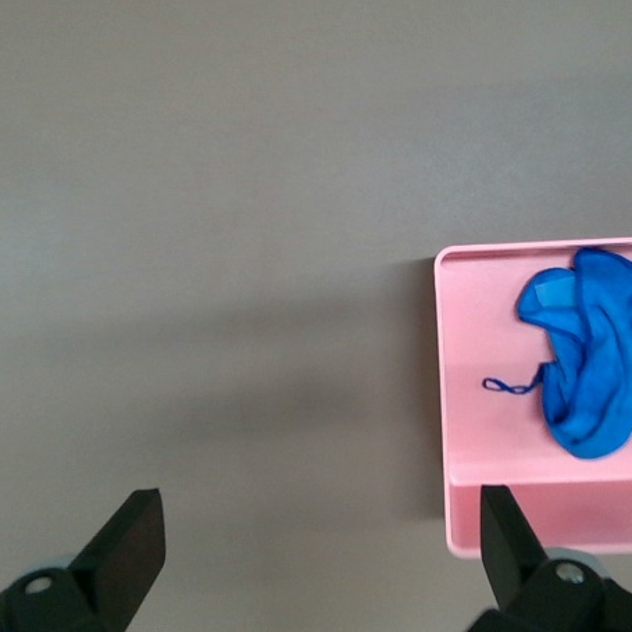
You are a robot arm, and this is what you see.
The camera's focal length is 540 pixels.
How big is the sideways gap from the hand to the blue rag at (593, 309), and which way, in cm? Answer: Right 21.8cm
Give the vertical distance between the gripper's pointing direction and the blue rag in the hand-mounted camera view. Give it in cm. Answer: Up 1.8cm
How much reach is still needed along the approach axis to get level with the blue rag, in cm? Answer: About 30.1cm
